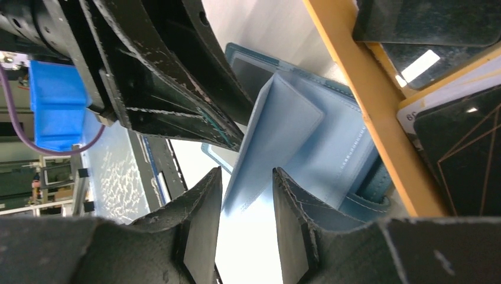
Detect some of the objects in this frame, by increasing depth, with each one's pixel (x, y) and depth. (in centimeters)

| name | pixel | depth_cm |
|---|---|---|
| wooden organizer | [378, 96] | 10.7 |
| blue plastic bin | [59, 99] | 66.4 |

